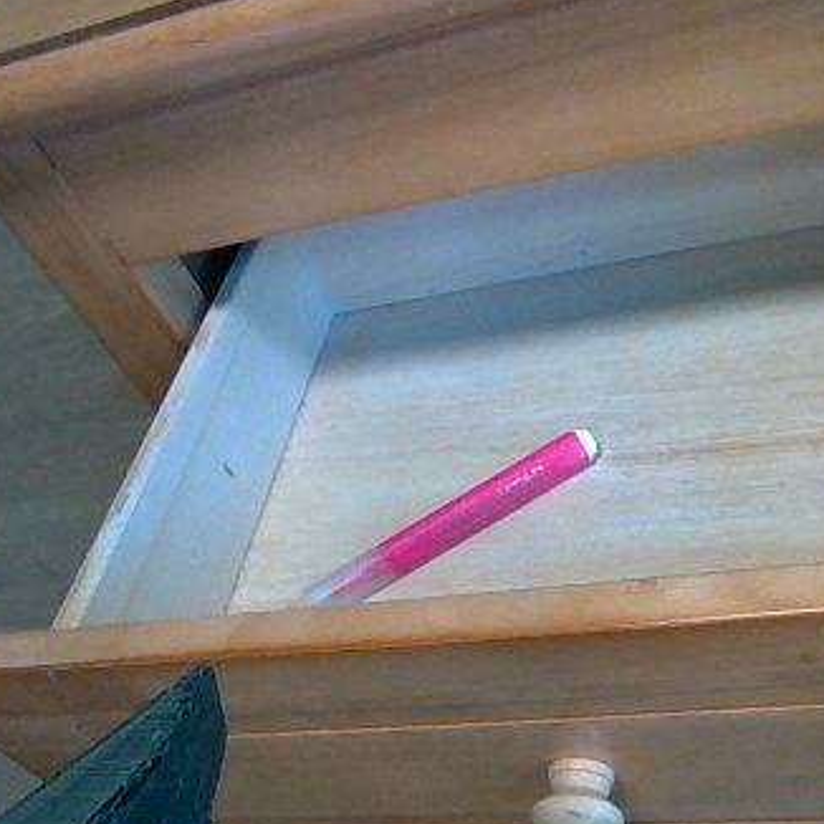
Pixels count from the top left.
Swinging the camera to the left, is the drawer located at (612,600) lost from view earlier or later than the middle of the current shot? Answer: Earlier.
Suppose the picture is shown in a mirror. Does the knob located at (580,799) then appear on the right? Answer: No.
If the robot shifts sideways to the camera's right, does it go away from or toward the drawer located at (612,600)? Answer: Toward.
